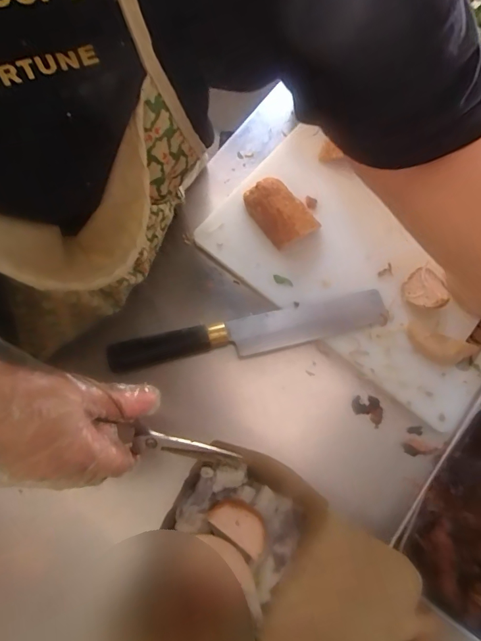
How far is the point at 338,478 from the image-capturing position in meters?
0.44

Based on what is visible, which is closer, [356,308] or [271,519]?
[271,519]

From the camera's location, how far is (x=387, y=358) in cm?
46.7

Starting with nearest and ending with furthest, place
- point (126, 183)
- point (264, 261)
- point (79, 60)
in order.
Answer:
point (79, 60), point (126, 183), point (264, 261)

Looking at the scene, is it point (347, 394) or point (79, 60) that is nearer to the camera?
point (79, 60)

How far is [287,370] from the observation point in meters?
0.47

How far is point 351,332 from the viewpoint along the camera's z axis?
47.8cm

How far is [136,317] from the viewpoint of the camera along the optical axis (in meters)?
0.52

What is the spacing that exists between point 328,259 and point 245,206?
117 millimetres

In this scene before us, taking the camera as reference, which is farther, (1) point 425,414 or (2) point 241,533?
(1) point 425,414

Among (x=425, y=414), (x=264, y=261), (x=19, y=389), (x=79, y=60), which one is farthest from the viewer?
(x=264, y=261)

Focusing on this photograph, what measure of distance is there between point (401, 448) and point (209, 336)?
235mm

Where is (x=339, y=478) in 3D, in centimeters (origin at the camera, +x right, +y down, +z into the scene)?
(10.3, 16.3, 44.3)

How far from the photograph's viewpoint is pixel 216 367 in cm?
47.4

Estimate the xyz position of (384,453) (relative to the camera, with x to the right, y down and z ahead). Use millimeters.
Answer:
(152, 140, 450)

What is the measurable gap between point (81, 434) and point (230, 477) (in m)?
0.15

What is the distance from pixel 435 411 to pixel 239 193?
1.096 ft

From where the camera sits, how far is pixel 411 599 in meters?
0.36

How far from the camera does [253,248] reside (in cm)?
50.4

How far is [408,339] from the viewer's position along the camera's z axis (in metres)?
0.47

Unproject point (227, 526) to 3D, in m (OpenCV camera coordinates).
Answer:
(-0.011, 0.183, 0.379)

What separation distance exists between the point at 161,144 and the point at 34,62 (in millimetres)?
76

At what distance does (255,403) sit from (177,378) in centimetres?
8.9
